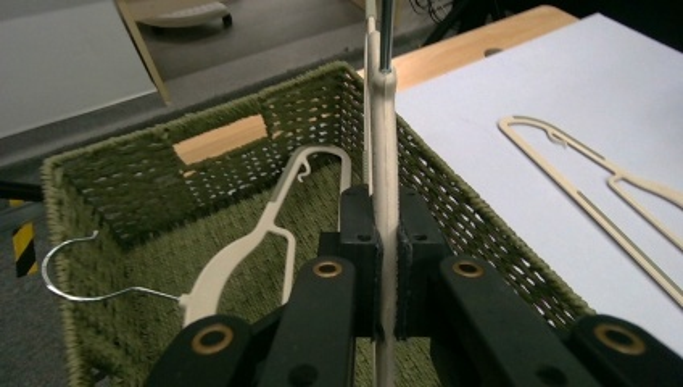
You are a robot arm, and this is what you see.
How much distance lies between the spot at (x=142, y=71) and the basket located at (x=202, y=162), point to point? Answer in a sentence. Going straight from the spot at (x=142, y=71) to the basket located at (x=202, y=162) covers 119.4 cm.
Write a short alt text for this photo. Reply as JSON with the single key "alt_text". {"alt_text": "A robot gripper holds a pale hanger above a green basket, with other hangers nearby."}
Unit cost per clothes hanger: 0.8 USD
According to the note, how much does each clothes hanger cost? 0.8 USD
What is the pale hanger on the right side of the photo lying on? A white tabletop surface
Report the depth value at the basket located at (x=202, y=162). Answer in a sentence. The basket located at (x=202, y=162) lies at roughly 31.8 cm from the camera.
camera to the spot at (x=197, y=23) distance pls
Answer in a sentence. The spot at (x=197, y=23) appears at a camera distance of 163.1 cm.
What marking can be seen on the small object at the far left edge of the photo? It has yellow and black diagonal stripes.
